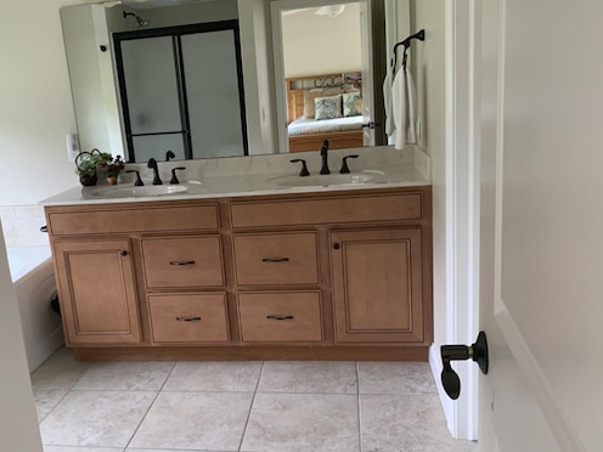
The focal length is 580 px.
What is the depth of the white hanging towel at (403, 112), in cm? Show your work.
Endpoints: (401, 65), (405, 146)
Real size ≈ 36.7 cm
Size in the image = √((405 - 401)² + (146 - 65)²) = 81 px
Distance = focal length · real size / size in the image = 580 · 36.7 / 81 = 262.8 cm
